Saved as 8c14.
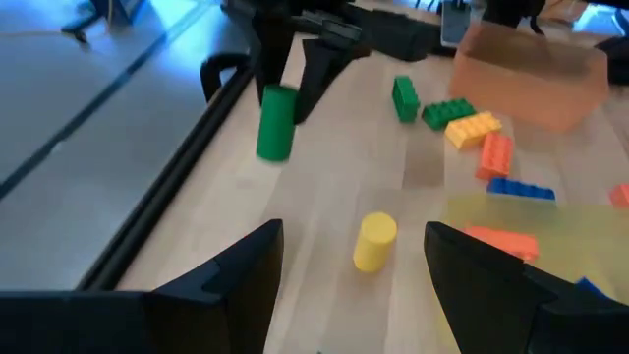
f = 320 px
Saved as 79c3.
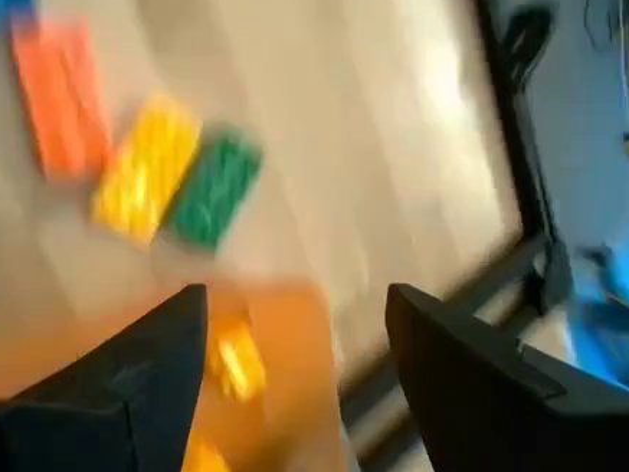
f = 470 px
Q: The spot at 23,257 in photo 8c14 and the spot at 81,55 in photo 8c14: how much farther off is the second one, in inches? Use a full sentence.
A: The distance from the camera to the spot at 81,55 in photo 8c14 minus the distance to the spot at 23,257 in photo 8c14 comes out to 34.9 in.
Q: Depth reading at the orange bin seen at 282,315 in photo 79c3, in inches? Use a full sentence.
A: In camera coordinates, the orange bin seen at 282,315 in photo 79c3 has a depth of 10.2 in.
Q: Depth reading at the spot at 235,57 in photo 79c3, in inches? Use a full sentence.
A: The estimated depth of the spot at 235,57 in photo 79c3 from the camera is 10.6 in.
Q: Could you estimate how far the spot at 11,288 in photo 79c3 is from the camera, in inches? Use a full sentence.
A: The spot at 11,288 in photo 79c3 is at a depth of 8.0 in.
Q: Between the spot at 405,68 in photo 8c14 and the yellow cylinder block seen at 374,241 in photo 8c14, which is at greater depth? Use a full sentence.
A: Of the spot at 405,68 in photo 8c14 and the yellow cylinder block seen at 374,241 in photo 8c14, the more remote from the camera is the spot at 405,68 in photo 8c14.
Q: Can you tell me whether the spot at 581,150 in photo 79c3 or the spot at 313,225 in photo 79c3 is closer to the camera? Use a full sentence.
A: For the spot at 581,150 in photo 79c3 versus the spot at 313,225 in photo 79c3, closer to the camera is the spot at 313,225 in photo 79c3.
